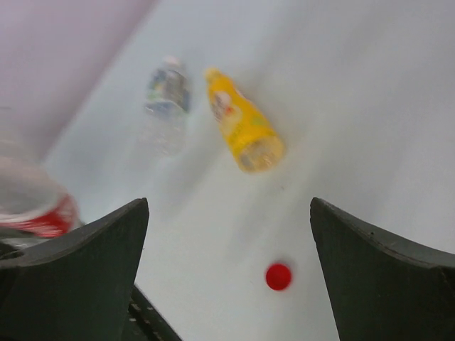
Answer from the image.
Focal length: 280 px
The estimated distance from the yellow bottle at (245, 128) to the red cap at (279, 276) is 19.3 centimeters.
For the red cap, the width is 3.3 centimeters.
